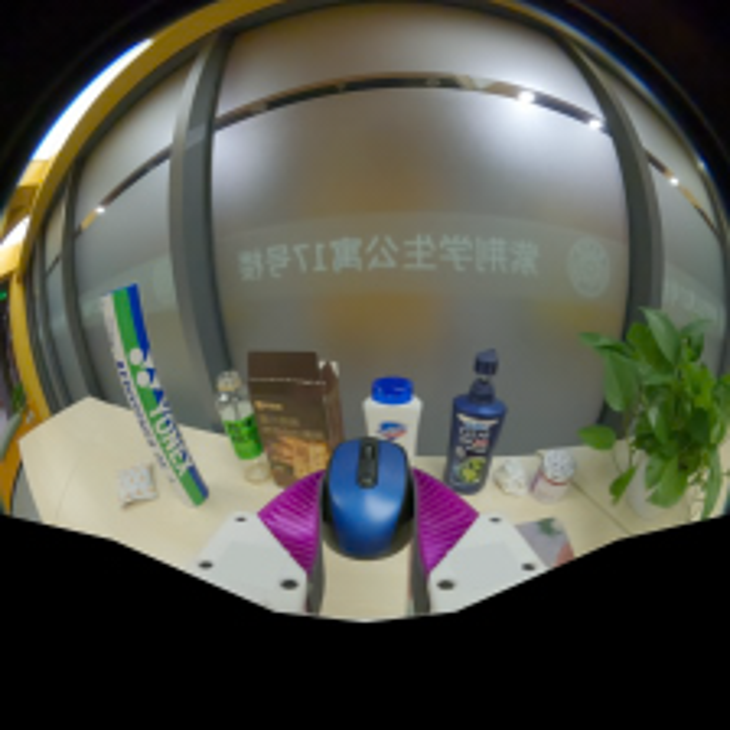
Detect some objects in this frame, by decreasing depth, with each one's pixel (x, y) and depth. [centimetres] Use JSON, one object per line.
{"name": "white crumpled object", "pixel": [513, 477], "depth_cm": 41.0}
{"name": "clear green-label plastic bottle", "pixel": [233, 402], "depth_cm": 40.8}
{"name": "white bottle with blue cap", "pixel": [392, 412], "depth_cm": 37.6}
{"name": "brown cardboard box", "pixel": [294, 395], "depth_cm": 37.2}
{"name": "white crumpled object", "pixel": [558, 464], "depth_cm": 36.4}
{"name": "dark blue pump bottle", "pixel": [480, 415], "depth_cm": 35.9}
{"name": "small white jar", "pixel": [552, 477], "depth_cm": 35.1}

